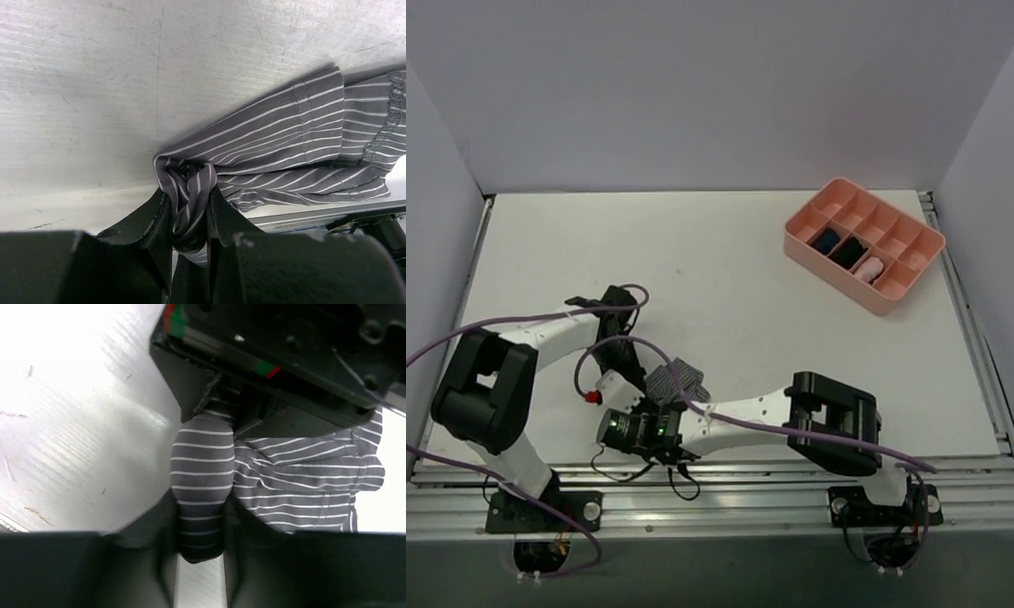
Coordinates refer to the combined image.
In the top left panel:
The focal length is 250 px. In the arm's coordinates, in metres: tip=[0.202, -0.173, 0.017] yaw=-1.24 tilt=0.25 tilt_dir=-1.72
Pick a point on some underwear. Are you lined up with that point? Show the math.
Underwear: pixel (285, 145)
Spot straight below the gripper: (193, 183)
Offset right in the image ≈ 0.046 m
Offset up in the image ≈ 0.034 m
Image right, in the arm's axes = (cos(yaw), sin(yaw)) = (cos(-1.24), sin(-1.24)) = (0.325, -0.946)
Image up, in the arm's axes = (-sin(yaw), cos(yaw)) = (0.946, 0.325)
Move = offset right × image right + offset up × image up = 0.046 × (0.325, -0.946) + 0.034 × (0.946, 0.325) = (0.047, -0.032) m
New position = tip + move = (0.202, -0.173) + (0.047, -0.032) = (0.249, -0.205) m
Length of the move = √(0.047² + (-0.032)²) = 0.057 m
Lined up (within 0.02 m)? 0.057 ≥ 0.02, so no
